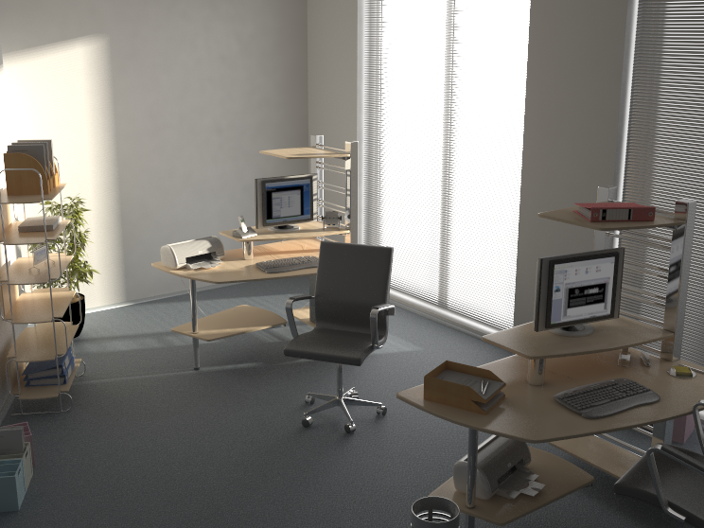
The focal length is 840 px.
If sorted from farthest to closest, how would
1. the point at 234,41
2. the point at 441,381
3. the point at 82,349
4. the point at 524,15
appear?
the point at 234,41
the point at 82,349
the point at 524,15
the point at 441,381

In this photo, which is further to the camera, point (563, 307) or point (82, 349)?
point (82, 349)

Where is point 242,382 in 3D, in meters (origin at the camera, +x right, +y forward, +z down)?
(-0.76, 5.85, 0.82)

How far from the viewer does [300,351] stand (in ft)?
16.4

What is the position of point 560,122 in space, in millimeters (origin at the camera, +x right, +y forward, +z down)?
(1428, 5702, -968)

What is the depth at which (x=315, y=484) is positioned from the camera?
4546mm

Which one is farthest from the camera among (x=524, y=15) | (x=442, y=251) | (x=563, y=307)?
(x=442, y=251)

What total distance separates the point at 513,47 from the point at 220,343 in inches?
125

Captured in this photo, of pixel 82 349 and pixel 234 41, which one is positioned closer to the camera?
pixel 82 349

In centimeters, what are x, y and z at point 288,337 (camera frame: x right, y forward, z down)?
(-51, 671, 58)

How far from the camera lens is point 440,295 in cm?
710

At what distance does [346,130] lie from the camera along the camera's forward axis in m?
7.71

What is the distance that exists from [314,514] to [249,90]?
4567 mm

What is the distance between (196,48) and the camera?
24.1 ft

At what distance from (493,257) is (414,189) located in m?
1.16

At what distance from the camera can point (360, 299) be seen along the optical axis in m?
5.31

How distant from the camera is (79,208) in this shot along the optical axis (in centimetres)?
658

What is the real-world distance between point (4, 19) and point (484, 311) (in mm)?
4346

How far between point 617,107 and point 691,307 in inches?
52.7

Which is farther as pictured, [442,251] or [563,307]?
[442,251]

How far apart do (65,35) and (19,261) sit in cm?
212

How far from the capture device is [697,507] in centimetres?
338

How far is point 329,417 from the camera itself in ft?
17.5
